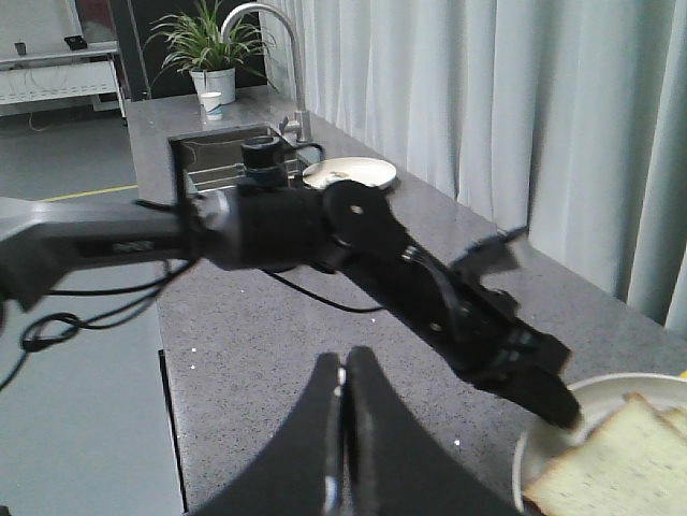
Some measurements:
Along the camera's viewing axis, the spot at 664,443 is 0.408m out.
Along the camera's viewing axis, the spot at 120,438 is 1.707m out.
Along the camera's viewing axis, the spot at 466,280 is 0.395m out.
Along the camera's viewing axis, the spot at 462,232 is 0.991m out.
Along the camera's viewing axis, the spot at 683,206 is 0.692m out.
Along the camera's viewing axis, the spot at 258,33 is 2.245m out.
